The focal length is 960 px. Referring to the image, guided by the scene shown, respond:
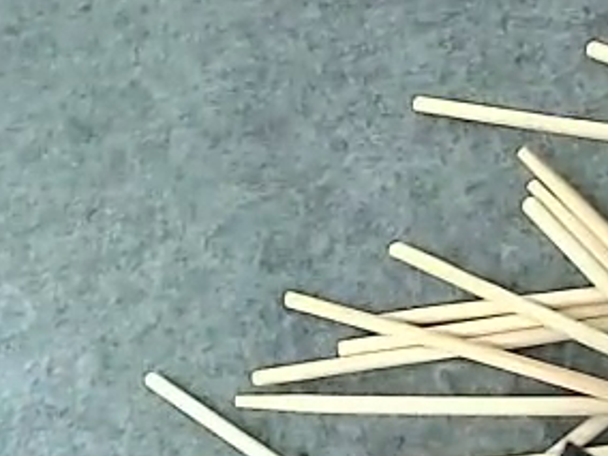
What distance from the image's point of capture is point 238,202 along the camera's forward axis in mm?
365

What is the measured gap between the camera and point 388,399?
1.012 ft

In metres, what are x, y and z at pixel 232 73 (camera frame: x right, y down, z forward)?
(-0.028, -0.060, 0.392)

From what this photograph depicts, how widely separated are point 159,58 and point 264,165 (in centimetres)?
7.5

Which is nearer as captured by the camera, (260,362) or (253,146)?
(260,362)

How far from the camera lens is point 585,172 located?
320 mm

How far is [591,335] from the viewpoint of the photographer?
0.284 meters

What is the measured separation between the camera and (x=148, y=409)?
1.120 ft

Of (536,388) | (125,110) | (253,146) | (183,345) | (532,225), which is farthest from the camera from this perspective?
(125,110)

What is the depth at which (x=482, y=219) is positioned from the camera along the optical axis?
326 millimetres

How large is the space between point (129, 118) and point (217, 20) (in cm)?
5.4

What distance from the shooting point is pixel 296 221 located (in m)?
0.352

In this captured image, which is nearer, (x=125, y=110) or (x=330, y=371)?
(x=330, y=371)

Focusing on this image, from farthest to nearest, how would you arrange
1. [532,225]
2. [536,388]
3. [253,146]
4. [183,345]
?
[253,146] → [183,345] → [532,225] → [536,388]

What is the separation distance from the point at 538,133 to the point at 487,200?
2.9cm

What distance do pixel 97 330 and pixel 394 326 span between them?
11.6 centimetres

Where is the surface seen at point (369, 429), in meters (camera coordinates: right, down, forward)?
(0.021, 0.065, 0.309)

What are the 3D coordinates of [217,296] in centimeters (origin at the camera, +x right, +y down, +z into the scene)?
(-3.1, 2.5, 35.1)

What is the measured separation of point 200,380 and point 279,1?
158mm

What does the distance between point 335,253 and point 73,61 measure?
6.18 inches

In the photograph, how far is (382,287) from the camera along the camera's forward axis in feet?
1.079

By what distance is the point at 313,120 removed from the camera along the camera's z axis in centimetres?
36.9

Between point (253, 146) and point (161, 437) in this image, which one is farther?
point (253, 146)
